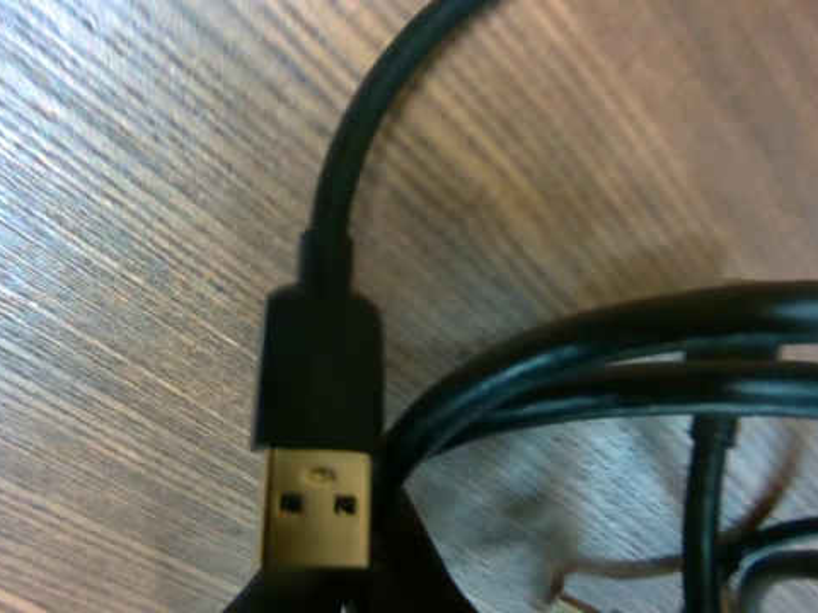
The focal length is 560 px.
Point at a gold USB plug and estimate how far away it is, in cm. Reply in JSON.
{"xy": [316, 509], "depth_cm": 6.9}
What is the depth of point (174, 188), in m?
0.093
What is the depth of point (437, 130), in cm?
9.6
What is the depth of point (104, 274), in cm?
9.6
